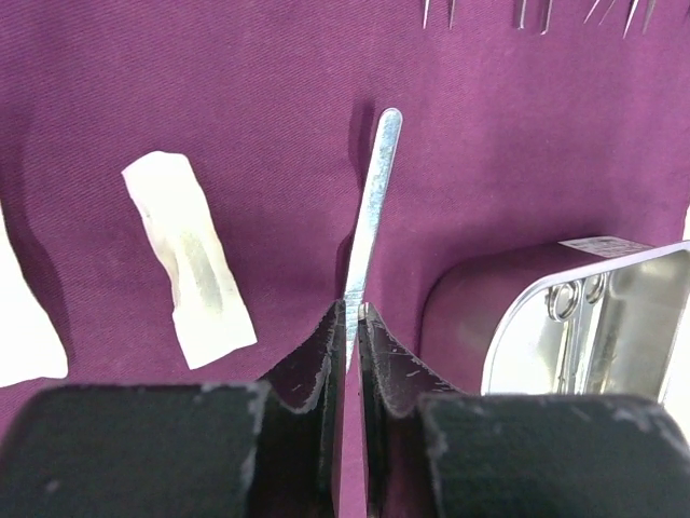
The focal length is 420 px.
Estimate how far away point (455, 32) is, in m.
0.153
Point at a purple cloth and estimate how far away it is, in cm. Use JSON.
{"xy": [537, 139], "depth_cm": 19.0}
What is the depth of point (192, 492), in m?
0.029
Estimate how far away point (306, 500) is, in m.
0.068
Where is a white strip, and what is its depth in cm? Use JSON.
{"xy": [211, 318], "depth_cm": 13.6}
